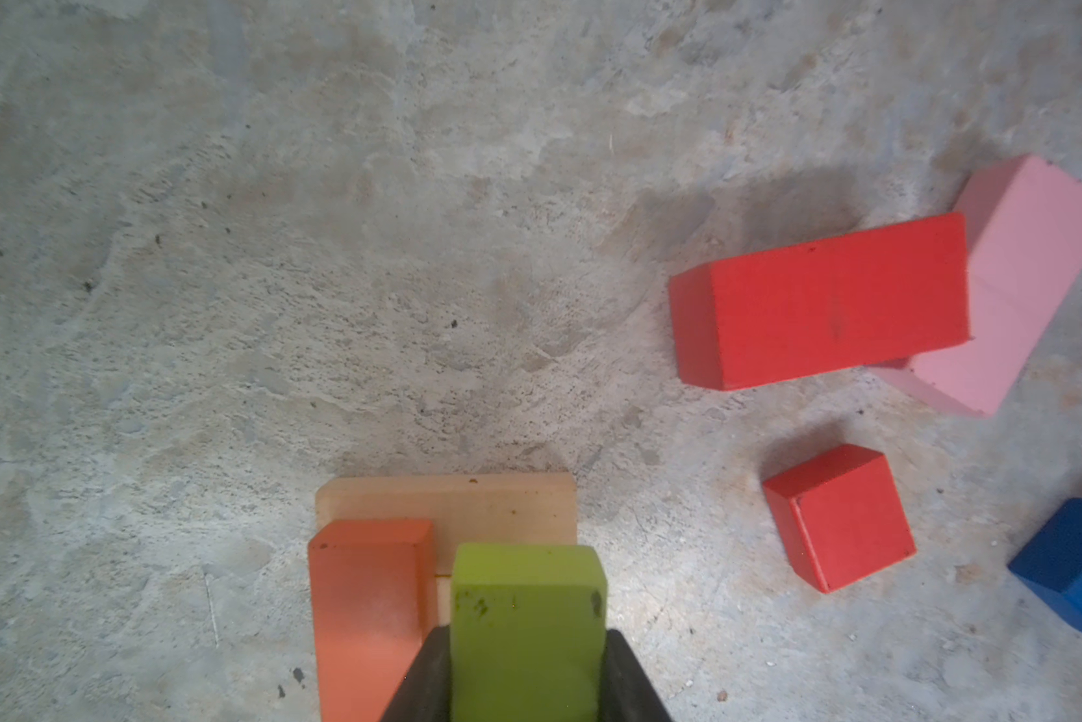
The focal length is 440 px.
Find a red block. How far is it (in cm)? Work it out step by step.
Pixel: (860, 298)
Edges: (810, 242), (836, 369)
Size in the image = sqrt((836 - 810)^2 + (369 - 242)^2) = 130 px
Physical size: about 2.9 cm
Distance from the camera = focal length * physical size / size in the image = 440 * 2.9 / 130 = 9.8 cm
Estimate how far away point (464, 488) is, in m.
0.12
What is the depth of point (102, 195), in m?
0.13
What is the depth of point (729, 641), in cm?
14.4
